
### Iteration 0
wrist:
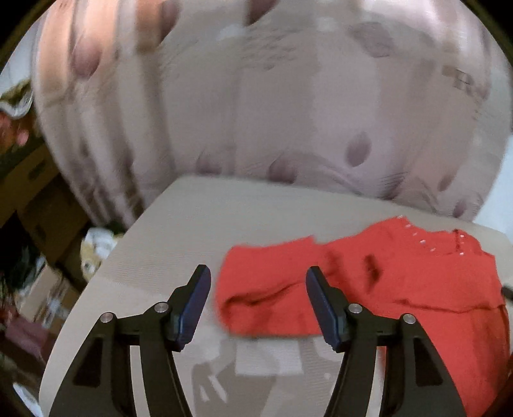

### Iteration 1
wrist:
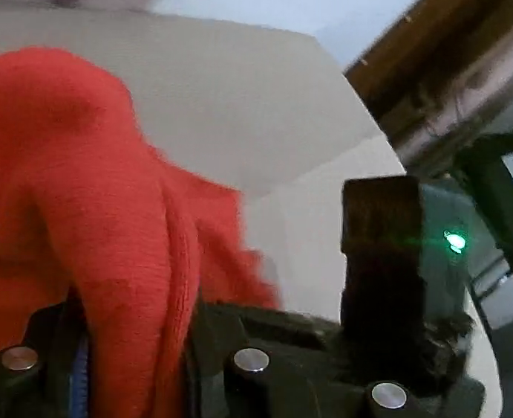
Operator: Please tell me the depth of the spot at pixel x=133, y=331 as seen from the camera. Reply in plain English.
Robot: That's 3.3 inches.
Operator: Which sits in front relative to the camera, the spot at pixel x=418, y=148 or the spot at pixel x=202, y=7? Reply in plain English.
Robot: The spot at pixel x=202, y=7 sits closer.
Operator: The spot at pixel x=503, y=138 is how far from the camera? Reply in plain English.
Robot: I'd say 52.2 inches.
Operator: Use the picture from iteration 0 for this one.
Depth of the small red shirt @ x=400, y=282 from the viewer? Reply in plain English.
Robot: Looks like 8.3 inches.
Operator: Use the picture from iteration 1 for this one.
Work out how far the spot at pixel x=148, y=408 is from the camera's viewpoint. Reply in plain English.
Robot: 3.3 inches.
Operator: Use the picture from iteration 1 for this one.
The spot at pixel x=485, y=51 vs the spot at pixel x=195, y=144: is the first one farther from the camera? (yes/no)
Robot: Yes
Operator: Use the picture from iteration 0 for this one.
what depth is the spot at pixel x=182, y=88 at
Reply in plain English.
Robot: The depth is 11.3 inches.
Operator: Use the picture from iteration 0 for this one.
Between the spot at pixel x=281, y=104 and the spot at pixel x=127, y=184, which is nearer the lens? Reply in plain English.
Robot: That's the spot at pixel x=281, y=104.
